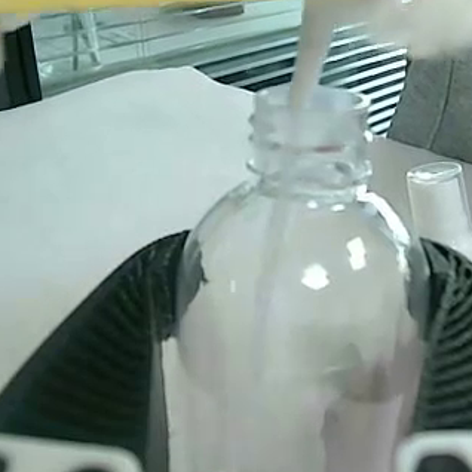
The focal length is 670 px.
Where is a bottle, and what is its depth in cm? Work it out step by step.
Location: (303, 296)
Edges: (177, 299), (426, 301)
Size in pixels = sqrt((426 - 177)^2 + (301 - 299)^2) = 249 px
Real size: about 4.4 cm
Distance from the camera = focal length * real size / size in pixels = 670 * 4.4 / 249 = 11.8 cm
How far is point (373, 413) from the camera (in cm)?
11.7
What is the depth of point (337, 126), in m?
0.105
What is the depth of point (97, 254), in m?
0.445
